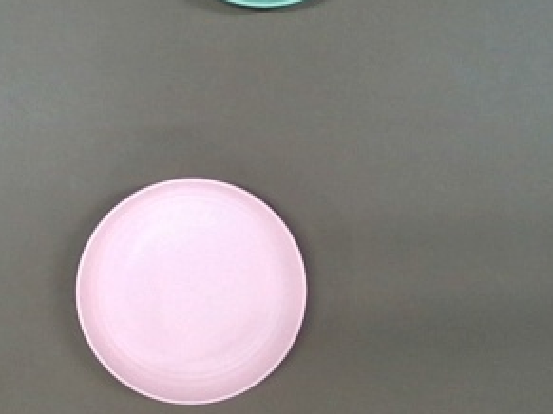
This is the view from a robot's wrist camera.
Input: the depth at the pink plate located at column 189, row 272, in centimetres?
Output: It's about 65.3 centimetres away.
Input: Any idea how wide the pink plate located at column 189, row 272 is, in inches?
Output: I'd put it at 7.8 inches.
